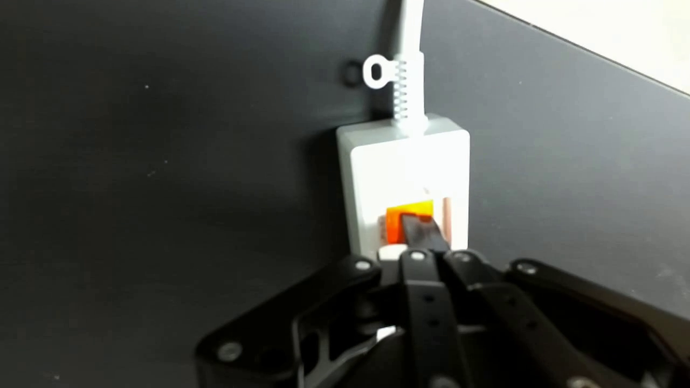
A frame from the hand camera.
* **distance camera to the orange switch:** 17.0 cm
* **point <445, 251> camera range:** 13.4 cm
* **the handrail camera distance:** Not in the image
